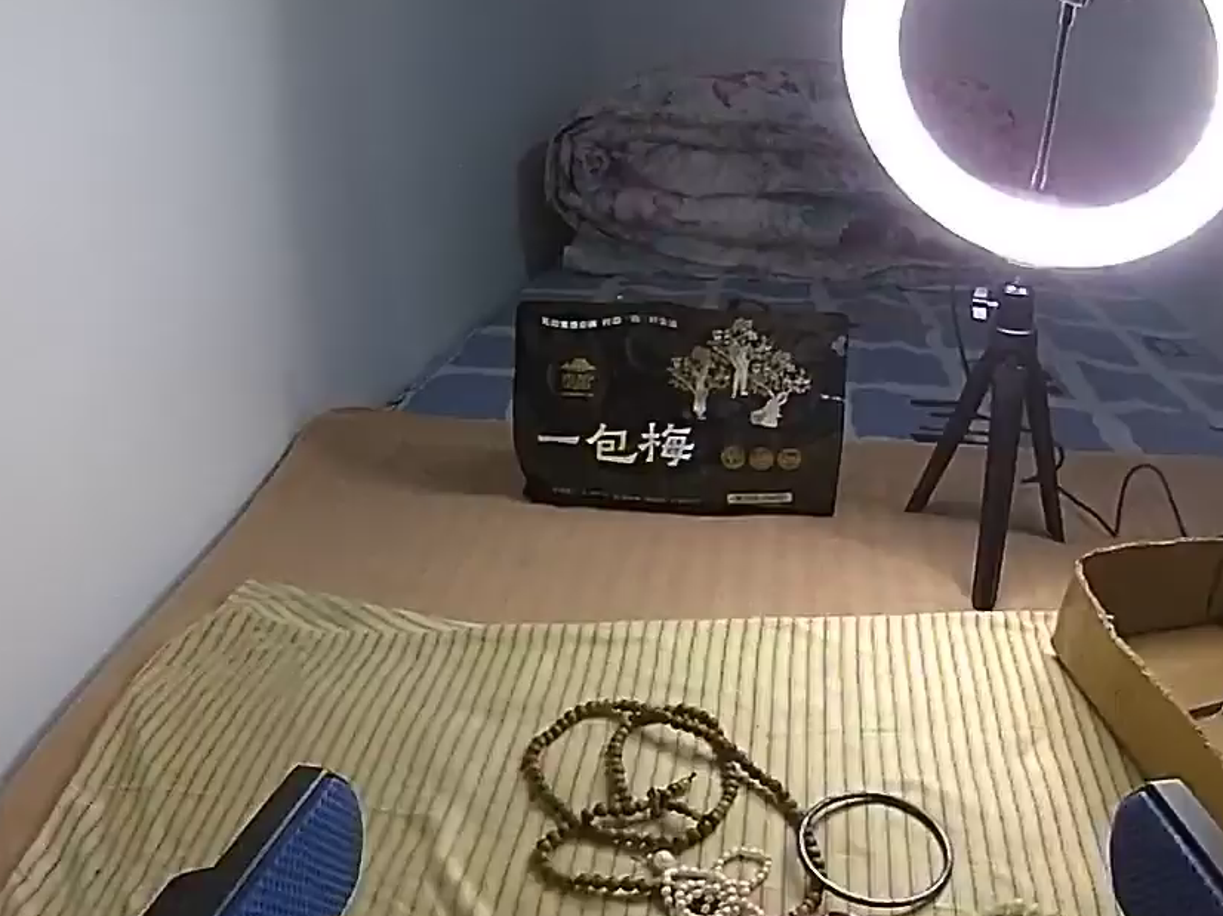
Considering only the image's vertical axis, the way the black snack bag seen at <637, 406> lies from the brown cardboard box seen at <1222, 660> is up.
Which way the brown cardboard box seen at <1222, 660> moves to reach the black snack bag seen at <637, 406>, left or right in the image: left.
